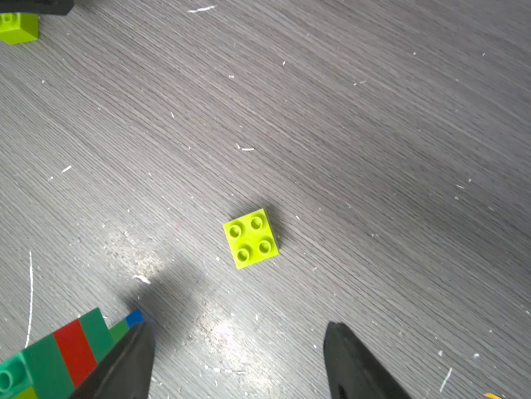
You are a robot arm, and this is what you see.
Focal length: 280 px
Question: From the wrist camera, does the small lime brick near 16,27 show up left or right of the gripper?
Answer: Looks like left.

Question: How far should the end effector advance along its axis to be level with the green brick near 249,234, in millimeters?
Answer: The green brick near 249,234 is 98 millimeters ahead.

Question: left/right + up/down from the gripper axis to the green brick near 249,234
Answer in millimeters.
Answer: In the tool frame, pointing the fingers straight at the green brick near 249,234 calls for a shift of 1 millimeter right and 34 millimeters down.

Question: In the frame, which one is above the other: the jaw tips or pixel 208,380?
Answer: The jaw tips appear above pixel 208,380 in the frame.

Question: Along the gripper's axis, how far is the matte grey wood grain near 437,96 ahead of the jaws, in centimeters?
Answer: About 14.1 centimeters.

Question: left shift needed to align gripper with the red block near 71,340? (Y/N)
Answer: Y

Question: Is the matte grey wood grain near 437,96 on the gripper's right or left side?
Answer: right

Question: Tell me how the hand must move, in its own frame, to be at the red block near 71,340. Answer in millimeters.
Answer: In the end effector's own frame, reaching the red block near 71,340 takes a move of 100 millimeters left, 61 millimeters down and 41 millimeters forward.

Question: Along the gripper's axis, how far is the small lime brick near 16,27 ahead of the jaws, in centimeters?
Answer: Around 21.1 centimeters to go.

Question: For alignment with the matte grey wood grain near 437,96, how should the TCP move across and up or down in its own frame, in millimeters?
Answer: Move the gripper 136 millimeters right and 46 millimeters up.

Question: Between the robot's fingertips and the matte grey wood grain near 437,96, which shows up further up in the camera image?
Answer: In the camera image, the matte grey wood grain near 437,96 appears further up.

